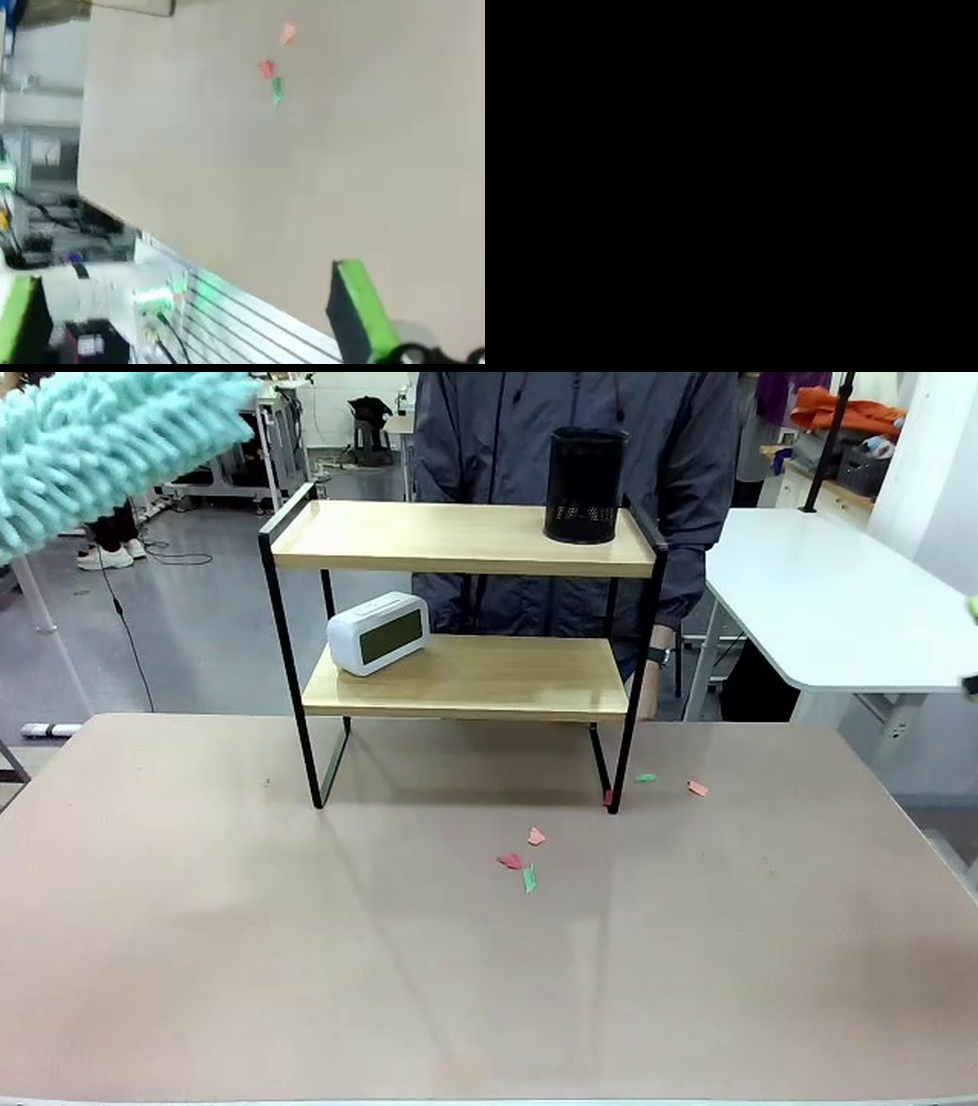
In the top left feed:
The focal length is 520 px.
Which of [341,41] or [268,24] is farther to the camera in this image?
[268,24]

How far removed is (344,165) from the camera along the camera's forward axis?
517 millimetres

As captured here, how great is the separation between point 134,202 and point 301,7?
49.9 centimetres

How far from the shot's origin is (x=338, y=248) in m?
0.52

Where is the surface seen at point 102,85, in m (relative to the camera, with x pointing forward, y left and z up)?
(1.043, 0.291, 0.202)

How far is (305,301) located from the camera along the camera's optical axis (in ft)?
1.84

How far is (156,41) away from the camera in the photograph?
85.0cm

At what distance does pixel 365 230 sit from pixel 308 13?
24.4cm

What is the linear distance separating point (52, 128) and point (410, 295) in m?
2.26

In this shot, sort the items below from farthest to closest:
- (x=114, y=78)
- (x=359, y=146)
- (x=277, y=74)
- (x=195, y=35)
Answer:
1. (x=114, y=78)
2. (x=195, y=35)
3. (x=277, y=74)
4. (x=359, y=146)

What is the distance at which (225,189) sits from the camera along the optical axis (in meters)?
0.69

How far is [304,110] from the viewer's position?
0.57 metres

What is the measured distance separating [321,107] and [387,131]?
94 millimetres

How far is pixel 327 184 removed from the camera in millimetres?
538

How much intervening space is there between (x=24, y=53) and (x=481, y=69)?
2.63 meters

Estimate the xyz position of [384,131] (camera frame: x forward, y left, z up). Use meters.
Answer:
(0.476, -0.135, 0.045)

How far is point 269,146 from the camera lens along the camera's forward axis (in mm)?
612

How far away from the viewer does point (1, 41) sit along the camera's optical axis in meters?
1.99

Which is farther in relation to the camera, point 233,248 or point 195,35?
point 195,35

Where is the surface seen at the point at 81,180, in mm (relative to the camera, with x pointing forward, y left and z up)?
(1150, 369, 0)

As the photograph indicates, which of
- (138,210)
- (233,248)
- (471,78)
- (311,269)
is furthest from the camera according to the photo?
(138,210)

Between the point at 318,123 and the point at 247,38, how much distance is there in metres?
0.17

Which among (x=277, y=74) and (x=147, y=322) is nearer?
(x=277, y=74)
